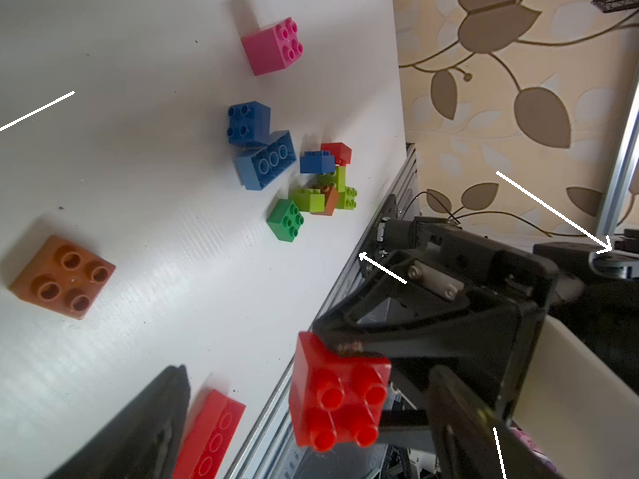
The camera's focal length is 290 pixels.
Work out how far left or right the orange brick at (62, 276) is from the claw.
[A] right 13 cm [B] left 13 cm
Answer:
[B] left 13 cm
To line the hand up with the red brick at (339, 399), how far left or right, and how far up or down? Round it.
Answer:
right 1 cm, then down 2 cm
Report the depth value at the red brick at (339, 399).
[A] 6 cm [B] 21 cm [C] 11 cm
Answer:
[C] 11 cm
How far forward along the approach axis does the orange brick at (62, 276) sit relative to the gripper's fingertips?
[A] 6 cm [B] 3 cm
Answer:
[A] 6 cm
